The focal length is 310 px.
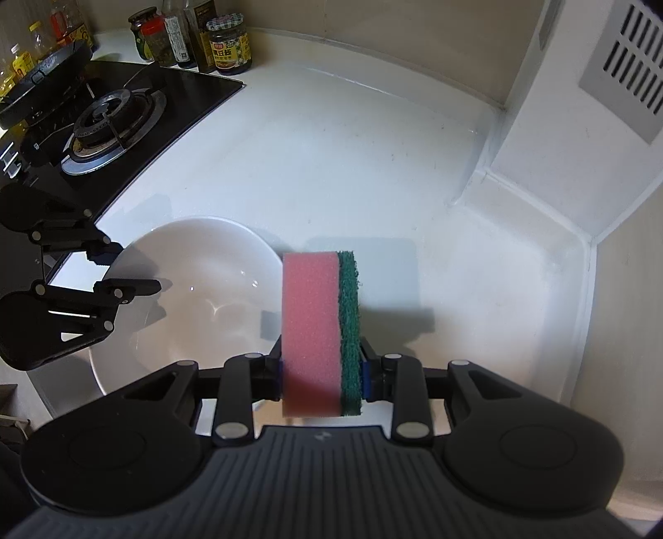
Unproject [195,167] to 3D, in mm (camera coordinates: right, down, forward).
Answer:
(-149, -115, 332)

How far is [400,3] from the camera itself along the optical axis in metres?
0.281

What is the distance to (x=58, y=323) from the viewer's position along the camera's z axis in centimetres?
11.5

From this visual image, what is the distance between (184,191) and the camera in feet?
1.034

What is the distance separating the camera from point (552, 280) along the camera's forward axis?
0.257 meters

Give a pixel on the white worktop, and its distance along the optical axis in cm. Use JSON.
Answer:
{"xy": [332, 166], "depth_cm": 32.5}

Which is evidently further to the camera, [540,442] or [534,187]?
[534,187]

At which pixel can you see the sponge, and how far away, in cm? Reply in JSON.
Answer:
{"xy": [319, 332], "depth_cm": 10.4}

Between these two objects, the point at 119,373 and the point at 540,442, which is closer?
the point at 540,442

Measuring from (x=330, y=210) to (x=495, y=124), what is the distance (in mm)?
216

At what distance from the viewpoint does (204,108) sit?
0.384 m

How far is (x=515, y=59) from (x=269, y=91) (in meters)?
0.341

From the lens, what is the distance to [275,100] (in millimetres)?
389

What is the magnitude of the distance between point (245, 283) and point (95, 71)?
80.4 cm

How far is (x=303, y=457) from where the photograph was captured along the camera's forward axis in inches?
1.92

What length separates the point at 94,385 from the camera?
0.216m

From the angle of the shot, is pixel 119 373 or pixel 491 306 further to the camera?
pixel 491 306

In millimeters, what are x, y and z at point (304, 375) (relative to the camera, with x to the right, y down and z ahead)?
(-6, 37, 100)

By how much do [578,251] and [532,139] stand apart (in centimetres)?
12.4
